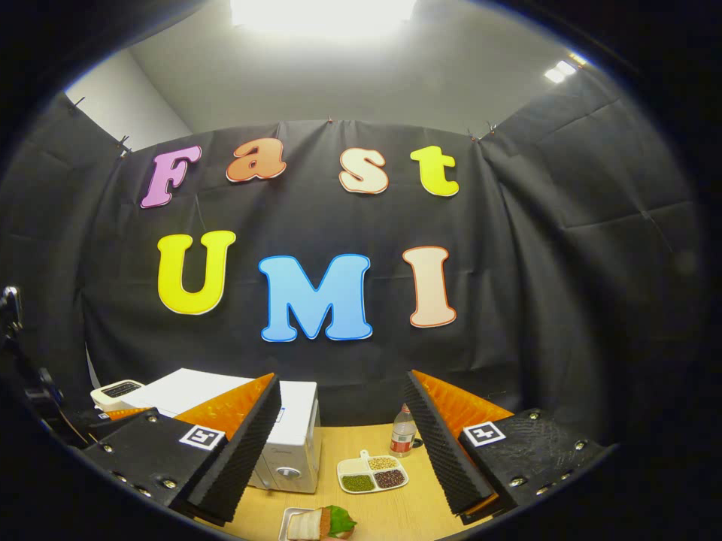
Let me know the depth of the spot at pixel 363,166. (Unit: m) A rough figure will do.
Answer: Around 0.83 m.
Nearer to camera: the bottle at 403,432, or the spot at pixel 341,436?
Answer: Looks like the bottle at 403,432.
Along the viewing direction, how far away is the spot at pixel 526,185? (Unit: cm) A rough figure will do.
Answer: Roughly 70 cm.
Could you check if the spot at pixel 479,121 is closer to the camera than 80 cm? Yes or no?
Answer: no
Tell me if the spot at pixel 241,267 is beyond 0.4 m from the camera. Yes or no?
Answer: yes
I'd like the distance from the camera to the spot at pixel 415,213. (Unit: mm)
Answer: Roughly 830 mm.
